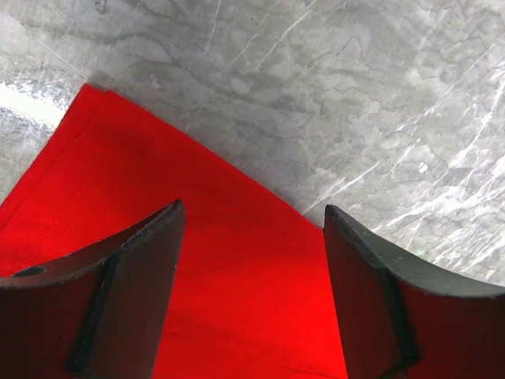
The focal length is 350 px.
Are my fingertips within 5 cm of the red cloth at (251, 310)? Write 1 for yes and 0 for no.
0
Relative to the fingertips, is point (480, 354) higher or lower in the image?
lower
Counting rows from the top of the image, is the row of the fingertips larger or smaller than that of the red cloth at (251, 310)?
smaller
